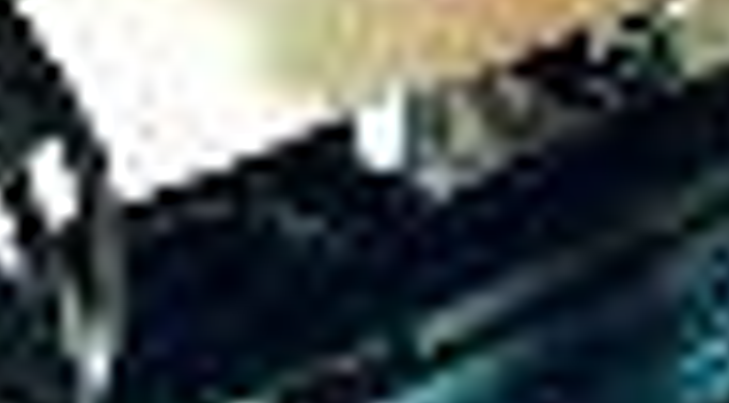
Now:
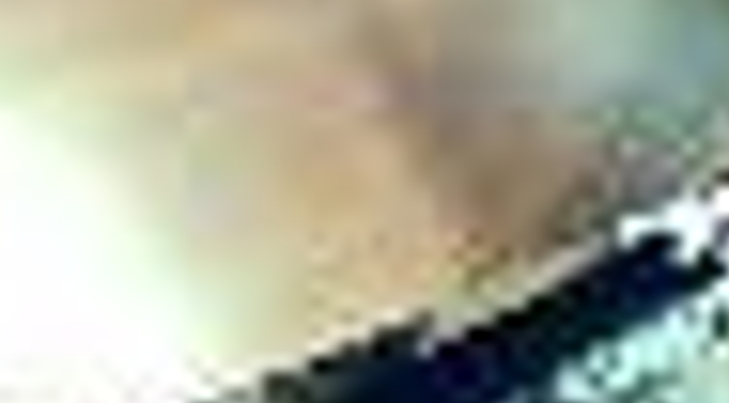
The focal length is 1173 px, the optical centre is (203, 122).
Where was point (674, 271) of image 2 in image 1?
out of view
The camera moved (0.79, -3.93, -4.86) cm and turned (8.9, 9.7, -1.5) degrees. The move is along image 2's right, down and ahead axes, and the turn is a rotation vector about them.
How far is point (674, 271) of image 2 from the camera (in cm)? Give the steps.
Match in image 1: out of view, so can't triangulate
Depth ~ 52.0 cm
